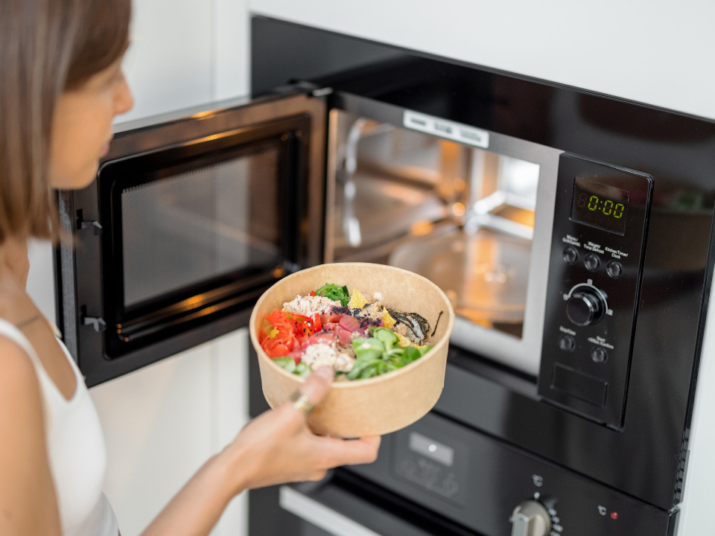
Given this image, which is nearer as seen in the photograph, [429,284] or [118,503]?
[429,284]

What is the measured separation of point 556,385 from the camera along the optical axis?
1012 millimetres

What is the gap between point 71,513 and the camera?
0.74m

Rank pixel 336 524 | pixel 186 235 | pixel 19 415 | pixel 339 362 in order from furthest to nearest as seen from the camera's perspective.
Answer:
pixel 336 524 → pixel 186 235 → pixel 339 362 → pixel 19 415

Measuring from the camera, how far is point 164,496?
1376 millimetres

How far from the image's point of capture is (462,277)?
4.35 ft

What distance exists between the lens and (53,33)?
56cm

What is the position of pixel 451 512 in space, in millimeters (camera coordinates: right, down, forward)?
(126, 327, 1199)

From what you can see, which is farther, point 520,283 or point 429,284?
point 520,283

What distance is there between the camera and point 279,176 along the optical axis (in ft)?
3.71

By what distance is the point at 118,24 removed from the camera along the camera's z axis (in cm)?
60

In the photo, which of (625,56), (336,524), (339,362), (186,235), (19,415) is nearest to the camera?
(19,415)

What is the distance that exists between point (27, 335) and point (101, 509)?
218mm

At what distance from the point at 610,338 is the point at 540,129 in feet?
0.76

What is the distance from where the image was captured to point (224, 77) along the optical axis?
1.22m

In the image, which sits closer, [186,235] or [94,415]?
[94,415]

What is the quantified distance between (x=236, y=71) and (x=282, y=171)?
0.59 ft

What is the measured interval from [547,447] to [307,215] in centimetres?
42

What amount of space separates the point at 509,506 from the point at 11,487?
695 mm

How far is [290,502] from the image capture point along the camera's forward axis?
4.46 ft

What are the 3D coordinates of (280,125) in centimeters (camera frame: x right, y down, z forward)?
(-9, -17, 107)

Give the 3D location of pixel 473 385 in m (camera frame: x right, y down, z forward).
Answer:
(0.14, 0.15, 1.11)

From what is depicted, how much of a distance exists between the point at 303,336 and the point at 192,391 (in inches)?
23.7
